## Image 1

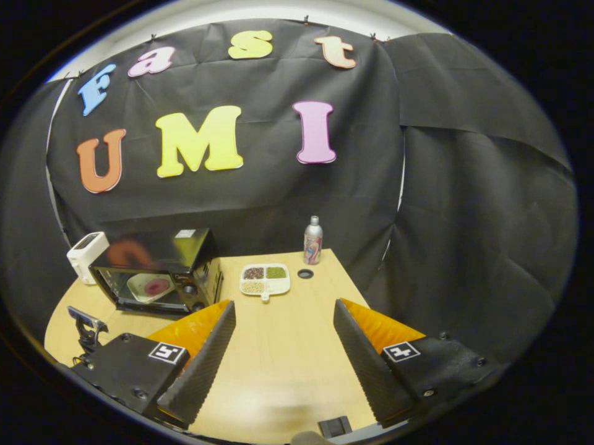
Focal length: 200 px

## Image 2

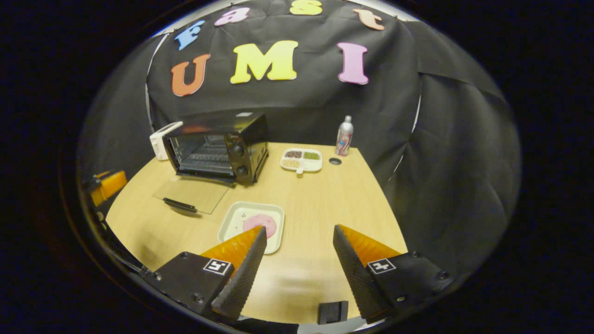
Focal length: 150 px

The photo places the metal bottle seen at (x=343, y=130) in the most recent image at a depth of 56.5 cm.
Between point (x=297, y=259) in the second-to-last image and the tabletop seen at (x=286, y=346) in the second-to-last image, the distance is 39.9 cm.
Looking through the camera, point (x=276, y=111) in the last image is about 71.4 cm away.
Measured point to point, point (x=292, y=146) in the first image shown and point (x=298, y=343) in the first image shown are 73.5 cm apart.
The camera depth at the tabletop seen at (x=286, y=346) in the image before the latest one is 36.7 cm.
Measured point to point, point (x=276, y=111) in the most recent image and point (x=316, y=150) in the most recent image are 32.9 cm apart.
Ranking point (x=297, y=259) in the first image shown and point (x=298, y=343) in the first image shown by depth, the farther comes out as point (x=297, y=259) in the first image shown.
